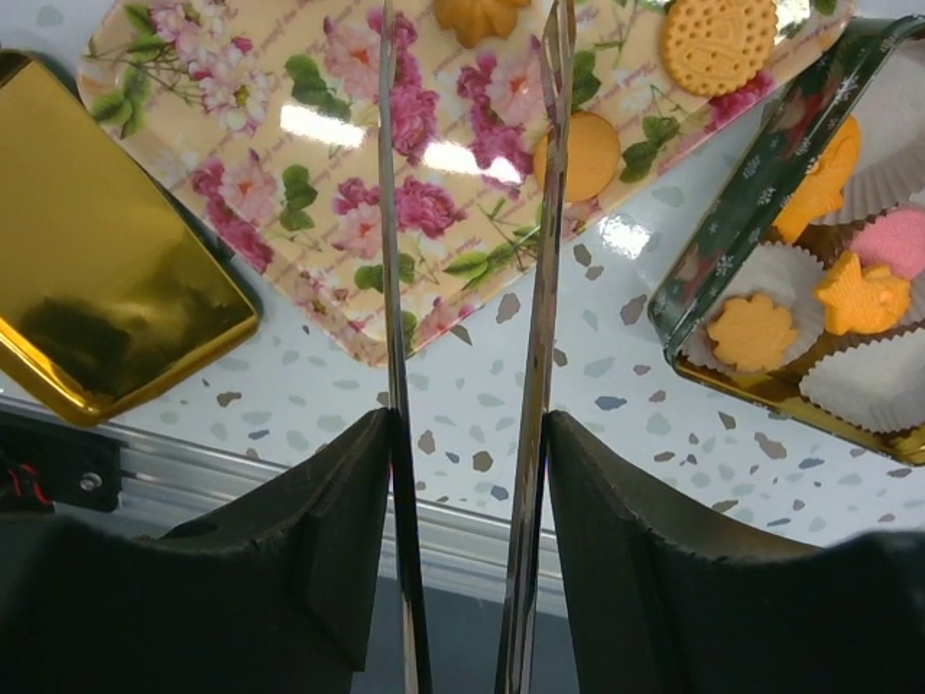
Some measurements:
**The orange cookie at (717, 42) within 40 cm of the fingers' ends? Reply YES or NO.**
YES

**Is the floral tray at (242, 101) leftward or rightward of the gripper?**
left

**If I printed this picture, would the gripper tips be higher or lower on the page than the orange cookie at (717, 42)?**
lower

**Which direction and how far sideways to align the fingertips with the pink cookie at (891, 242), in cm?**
21.1 cm to the right

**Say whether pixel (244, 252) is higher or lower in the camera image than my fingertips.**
higher

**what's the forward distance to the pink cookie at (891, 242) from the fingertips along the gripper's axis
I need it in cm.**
14.3 cm

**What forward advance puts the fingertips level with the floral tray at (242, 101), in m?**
0.188 m

